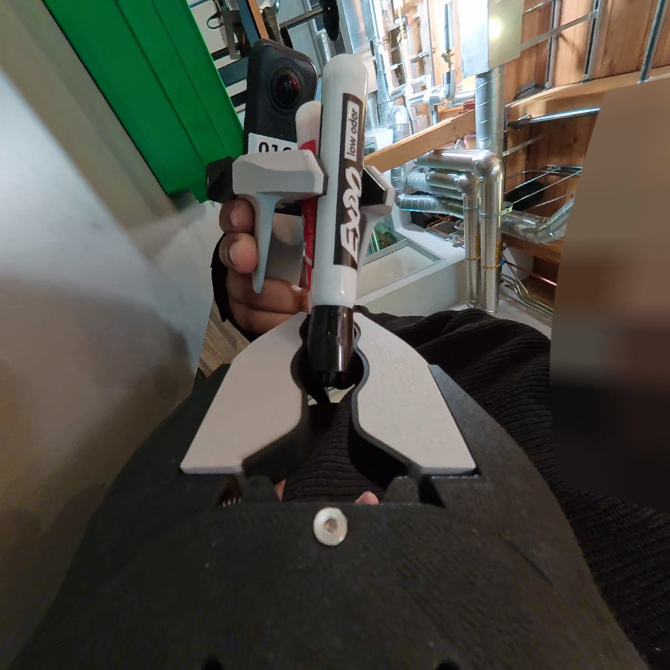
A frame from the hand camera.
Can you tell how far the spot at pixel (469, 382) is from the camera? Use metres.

Around 0.291 m.

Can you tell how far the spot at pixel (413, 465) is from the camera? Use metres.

Around 0.064 m.

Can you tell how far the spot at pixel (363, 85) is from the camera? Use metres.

Around 0.105 m.

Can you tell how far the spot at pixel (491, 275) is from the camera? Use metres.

Around 2.836 m.

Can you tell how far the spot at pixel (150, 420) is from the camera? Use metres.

Around 0.140 m.

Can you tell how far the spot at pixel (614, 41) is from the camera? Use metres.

Around 1.999 m.

